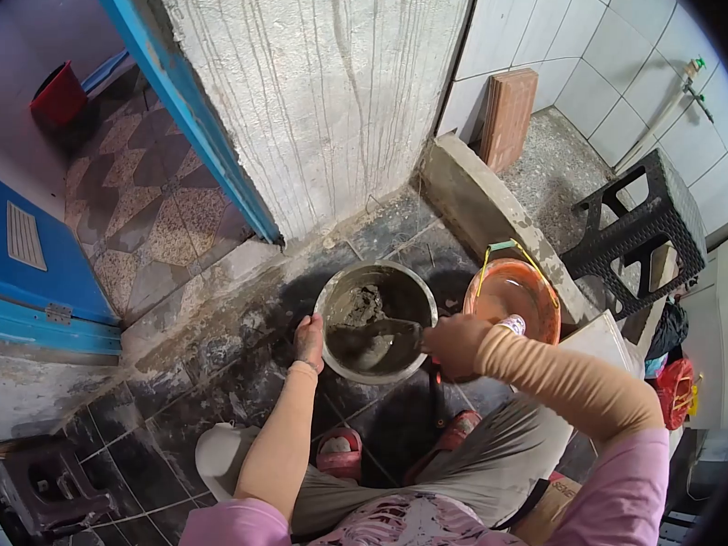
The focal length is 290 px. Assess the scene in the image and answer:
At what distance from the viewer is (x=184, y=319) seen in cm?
69.3

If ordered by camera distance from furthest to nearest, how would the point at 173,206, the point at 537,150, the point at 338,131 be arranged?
the point at 537,150 → the point at 173,206 → the point at 338,131

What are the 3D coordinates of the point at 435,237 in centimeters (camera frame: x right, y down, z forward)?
(22.1, -10.9, 85.3)

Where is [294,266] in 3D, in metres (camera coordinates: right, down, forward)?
(-0.202, -0.019, 0.809)

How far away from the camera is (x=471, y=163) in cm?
69.3

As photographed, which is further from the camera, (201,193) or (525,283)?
(201,193)

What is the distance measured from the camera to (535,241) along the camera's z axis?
64.7 cm

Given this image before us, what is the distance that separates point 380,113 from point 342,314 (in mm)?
470

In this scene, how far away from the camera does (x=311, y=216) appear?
2.256ft

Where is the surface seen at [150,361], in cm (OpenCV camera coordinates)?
(-67.6, 28.6, 68.9)

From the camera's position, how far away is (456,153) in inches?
27.46

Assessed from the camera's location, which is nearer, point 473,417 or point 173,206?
point 473,417

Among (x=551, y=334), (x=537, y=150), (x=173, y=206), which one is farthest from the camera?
(x=537, y=150)

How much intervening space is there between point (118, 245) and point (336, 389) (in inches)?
37.20

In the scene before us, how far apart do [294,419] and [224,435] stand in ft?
0.43

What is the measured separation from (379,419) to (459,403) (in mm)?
232

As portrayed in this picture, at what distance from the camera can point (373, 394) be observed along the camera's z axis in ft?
2.36

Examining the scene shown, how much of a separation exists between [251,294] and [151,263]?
397mm

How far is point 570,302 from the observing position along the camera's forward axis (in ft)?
1.98

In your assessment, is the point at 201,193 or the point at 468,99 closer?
the point at 468,99

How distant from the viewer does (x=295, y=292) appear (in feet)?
2.58

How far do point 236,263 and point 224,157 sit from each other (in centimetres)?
38.6

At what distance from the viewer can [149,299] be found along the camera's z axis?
0.72 meters
